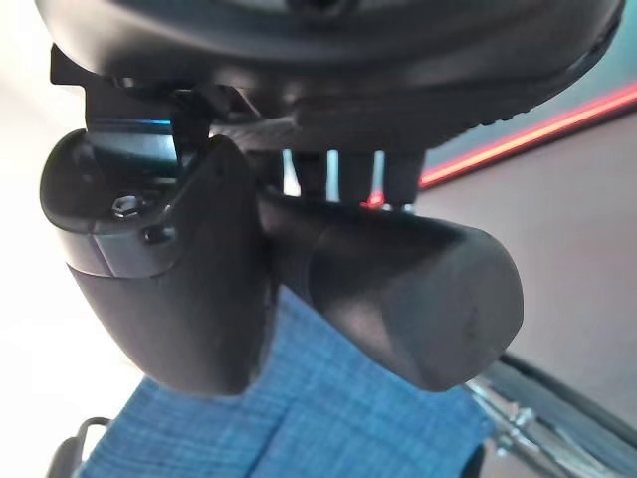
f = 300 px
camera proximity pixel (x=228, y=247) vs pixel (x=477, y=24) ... pixel (x=477, y=24)
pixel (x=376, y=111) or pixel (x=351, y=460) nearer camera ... pixel (x=376, y=111)
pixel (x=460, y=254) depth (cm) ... 6.3
